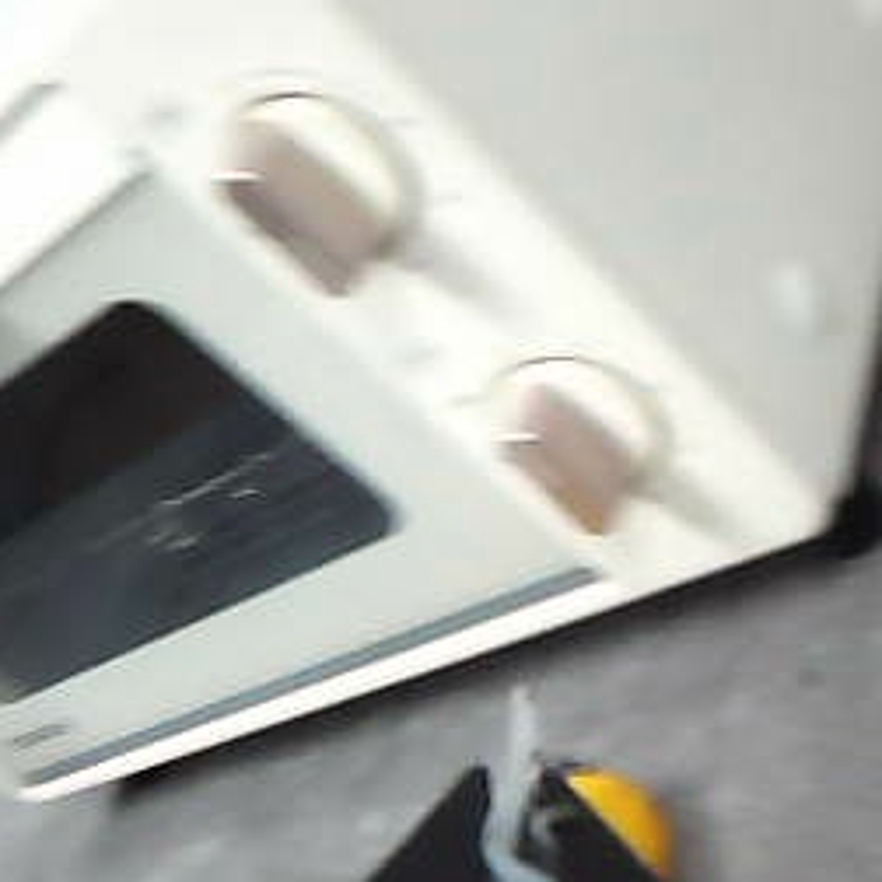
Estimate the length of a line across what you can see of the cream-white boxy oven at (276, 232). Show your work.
Actual span ≈ 17.8 cm
Edges: (58, 12), (640, 598)
Span in the image = √((640 - 58)² + (598 - 12)²) = 826 px
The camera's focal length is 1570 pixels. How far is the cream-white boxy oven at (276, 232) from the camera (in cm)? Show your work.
Distance from the camera = focal length × actual span / span in the image = 1570 × 17.8 / 826 = 33.8 cm
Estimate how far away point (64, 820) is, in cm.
62.8
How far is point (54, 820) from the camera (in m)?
0.64
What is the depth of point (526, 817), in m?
0.12
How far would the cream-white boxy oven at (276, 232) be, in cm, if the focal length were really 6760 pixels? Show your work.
Distance from the camera = focal length × actual span / span in the image = 6760 × 17.8 / 826 = 145.7 cm
